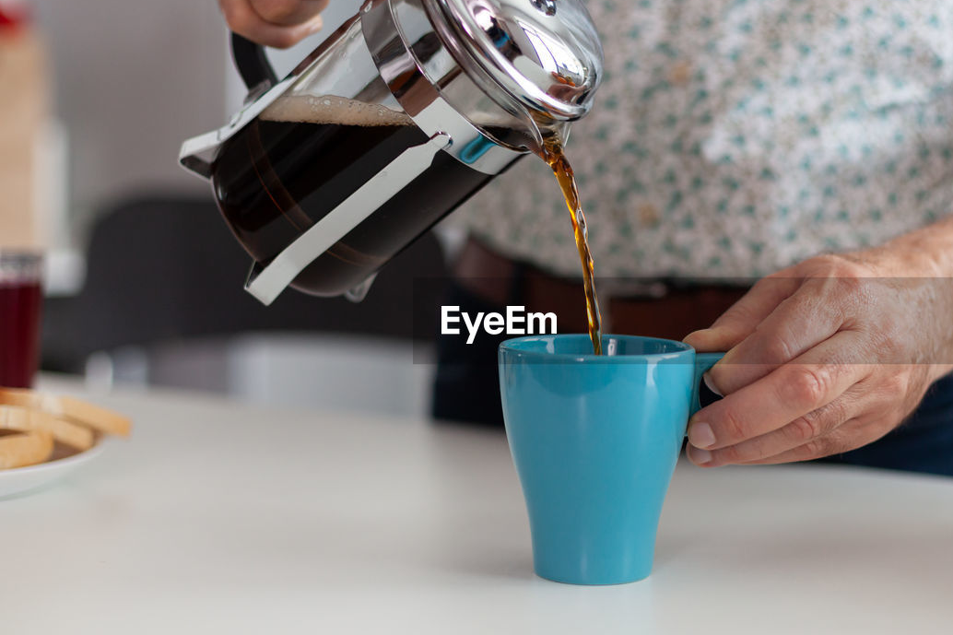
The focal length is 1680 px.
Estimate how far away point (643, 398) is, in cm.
70.9
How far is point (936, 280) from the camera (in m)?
0.834
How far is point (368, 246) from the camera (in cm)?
77.3
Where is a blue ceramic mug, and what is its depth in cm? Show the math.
Pixel: (596, 445)
Endpoints: (586, 582), (605, 337)
Span in pixels = √((605 - 586)² + (582 - 337)²) = 246 px
Actual span ≈ 10.6 cm
Depth = focal length · actual span / span in pixels = 1680 · 10.6 / 246 = 72.4 cm
